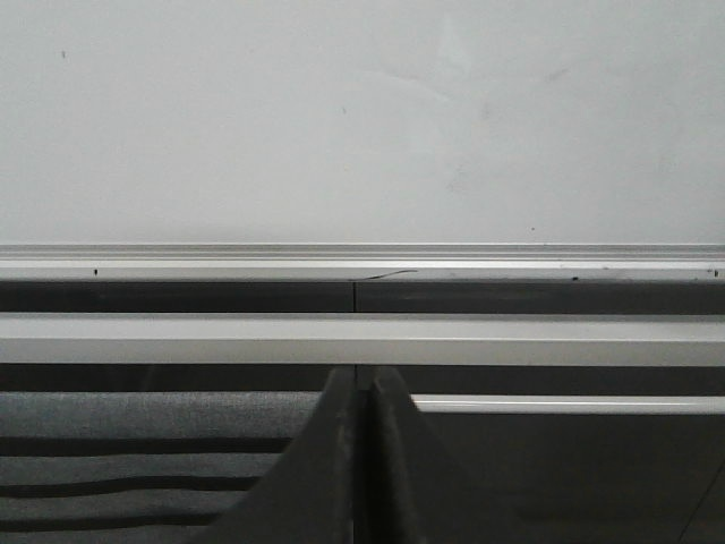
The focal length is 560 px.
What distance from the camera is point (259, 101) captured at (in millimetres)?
217

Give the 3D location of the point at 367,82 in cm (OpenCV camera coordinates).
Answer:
(0.2, -6.3, 21.2)

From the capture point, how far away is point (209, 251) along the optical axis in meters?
0.258

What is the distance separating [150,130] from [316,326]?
4.88 inches

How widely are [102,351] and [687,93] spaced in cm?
29.1

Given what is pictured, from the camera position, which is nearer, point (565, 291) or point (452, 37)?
point (452, 37)

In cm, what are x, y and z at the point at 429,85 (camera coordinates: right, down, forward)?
(2.5, -6.2, 21.2)

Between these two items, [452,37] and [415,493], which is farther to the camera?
[452,37]

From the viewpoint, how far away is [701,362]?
0.955 ft

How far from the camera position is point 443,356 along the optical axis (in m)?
0.292

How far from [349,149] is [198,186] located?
6.7 centimetres

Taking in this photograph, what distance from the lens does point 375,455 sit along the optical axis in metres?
0.087

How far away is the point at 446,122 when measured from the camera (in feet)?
0.723

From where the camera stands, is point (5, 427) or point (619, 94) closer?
point (619, 94)

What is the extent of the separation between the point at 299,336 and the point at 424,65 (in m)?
0.148

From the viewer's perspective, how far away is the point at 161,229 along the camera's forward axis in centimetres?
25.2

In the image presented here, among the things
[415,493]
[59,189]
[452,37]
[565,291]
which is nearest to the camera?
[415,493]

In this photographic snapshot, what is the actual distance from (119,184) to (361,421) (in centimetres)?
18.8

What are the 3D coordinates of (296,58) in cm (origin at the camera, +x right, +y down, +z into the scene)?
(-2.5, -7.1, 20.8)

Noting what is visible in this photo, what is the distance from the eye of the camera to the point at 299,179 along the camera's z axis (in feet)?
0.774

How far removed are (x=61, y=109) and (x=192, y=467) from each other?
227 mm

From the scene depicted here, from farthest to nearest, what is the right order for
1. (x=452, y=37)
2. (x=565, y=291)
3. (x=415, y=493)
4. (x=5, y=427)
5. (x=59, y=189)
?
(x=5, y=427) → (x=565, y=291) → (x=59, y=189) → (x=452, y=37) → (x=415, y=493)

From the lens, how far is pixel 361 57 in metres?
0.207
